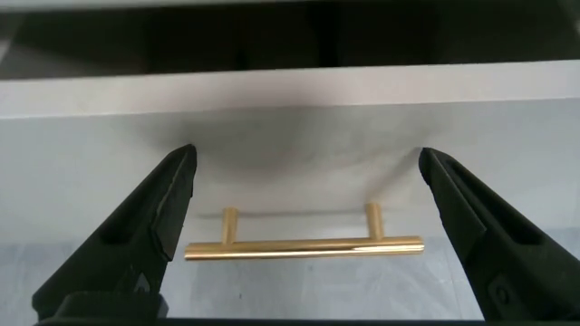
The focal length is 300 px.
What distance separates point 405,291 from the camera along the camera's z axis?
60.1cm

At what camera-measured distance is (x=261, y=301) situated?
61.6 cm

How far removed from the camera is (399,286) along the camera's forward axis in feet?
1.978

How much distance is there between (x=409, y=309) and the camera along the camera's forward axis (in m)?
0.595

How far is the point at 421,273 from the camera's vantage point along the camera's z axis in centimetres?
59.4

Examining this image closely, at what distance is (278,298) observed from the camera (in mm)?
613

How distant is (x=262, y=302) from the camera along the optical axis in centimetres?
61.5

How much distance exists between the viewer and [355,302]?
590 mm

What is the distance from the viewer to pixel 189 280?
2.124ft
